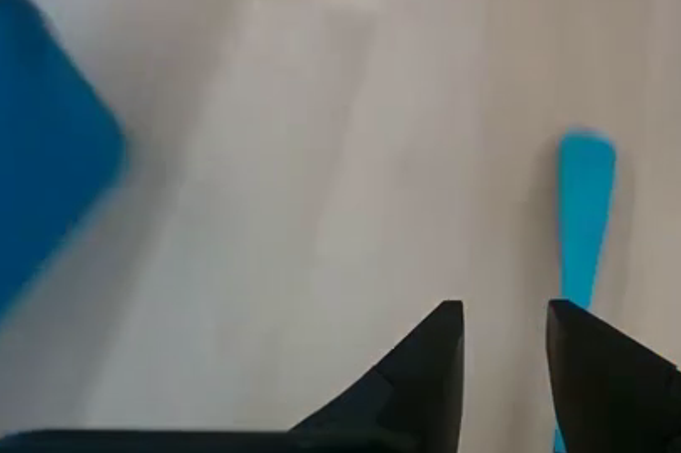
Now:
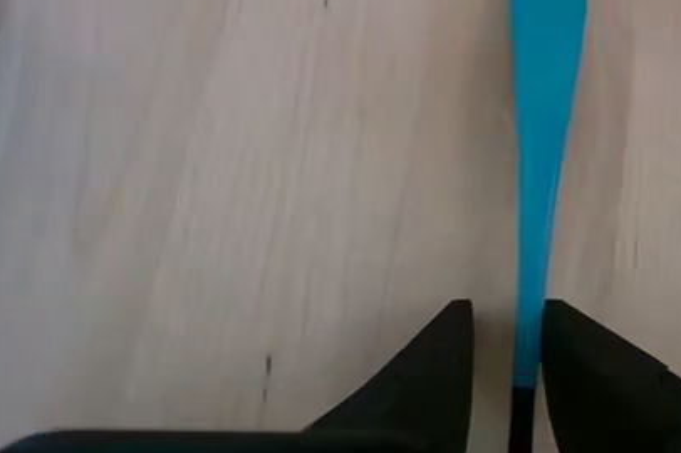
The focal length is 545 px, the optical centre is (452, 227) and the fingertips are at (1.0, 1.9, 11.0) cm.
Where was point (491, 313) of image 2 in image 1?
[534, 405]
